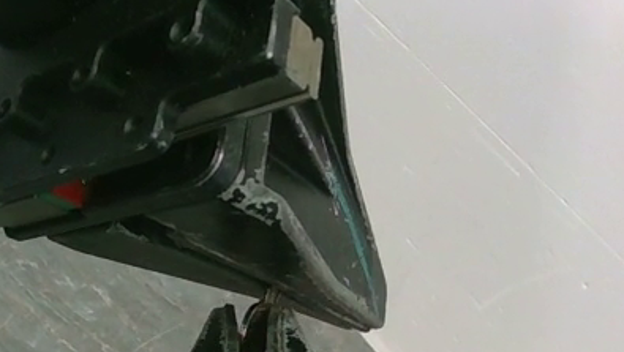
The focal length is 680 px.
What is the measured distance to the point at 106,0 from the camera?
3.91 inches

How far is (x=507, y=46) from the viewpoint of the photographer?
0.649 meters

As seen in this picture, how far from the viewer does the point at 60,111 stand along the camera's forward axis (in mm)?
105

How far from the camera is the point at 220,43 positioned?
0.283 ft

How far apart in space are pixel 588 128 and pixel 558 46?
0.077m

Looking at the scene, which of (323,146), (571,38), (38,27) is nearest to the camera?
(38,27)

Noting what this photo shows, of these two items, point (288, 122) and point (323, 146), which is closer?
point (288, 122)

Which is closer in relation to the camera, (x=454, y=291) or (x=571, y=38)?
(x=571, y=38)

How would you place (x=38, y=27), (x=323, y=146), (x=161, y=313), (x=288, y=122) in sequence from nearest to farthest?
1. (x=38, y=27)
2. (x=288, y=122)
3. (x=323, y=146)
4. (x=161, y=313)

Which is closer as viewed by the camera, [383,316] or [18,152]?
[18,152]

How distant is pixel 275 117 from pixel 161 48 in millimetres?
38

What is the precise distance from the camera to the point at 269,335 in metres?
0.122

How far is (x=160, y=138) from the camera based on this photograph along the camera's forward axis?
9.1 cm

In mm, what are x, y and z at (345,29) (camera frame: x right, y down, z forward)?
(32, -147, 715)

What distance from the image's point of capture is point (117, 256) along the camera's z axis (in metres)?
0.132

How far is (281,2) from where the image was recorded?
0.086 meters

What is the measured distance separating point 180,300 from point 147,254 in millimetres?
440

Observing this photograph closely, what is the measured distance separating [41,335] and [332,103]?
1.153 feet

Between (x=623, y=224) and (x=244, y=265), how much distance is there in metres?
0.561

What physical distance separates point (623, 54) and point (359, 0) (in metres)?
0.248

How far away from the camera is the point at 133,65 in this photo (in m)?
0.098

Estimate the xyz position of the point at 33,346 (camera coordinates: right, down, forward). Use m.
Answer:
(-0.179, 0.110, 0.420)

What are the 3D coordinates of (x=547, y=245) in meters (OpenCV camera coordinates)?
(0.215, 0.065, 0.641)
